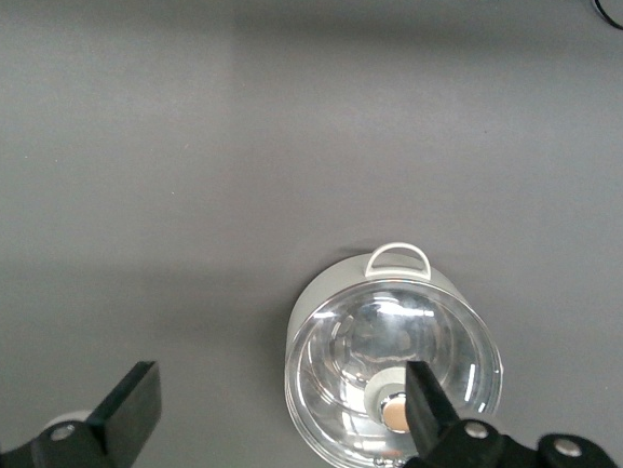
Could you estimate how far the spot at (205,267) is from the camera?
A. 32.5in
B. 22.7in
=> B
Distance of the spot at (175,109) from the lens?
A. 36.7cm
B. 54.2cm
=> B
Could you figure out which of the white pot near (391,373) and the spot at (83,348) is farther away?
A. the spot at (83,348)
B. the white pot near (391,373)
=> A
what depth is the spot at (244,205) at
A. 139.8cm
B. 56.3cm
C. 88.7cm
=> B
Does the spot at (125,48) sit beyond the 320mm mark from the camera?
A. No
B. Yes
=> B
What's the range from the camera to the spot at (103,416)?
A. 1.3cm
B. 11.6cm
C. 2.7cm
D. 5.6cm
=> B
